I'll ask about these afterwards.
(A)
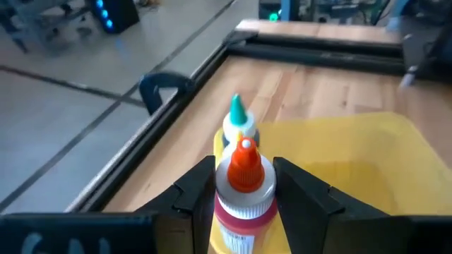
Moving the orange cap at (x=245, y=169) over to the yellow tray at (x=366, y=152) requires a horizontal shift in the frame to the right.
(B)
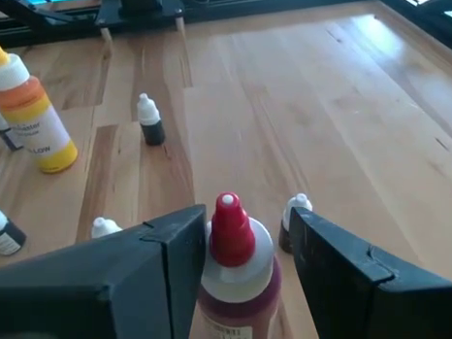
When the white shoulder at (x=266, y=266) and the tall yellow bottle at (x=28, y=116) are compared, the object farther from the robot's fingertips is the tall yellow bottle.
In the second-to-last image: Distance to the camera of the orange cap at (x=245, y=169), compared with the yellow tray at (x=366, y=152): closer.
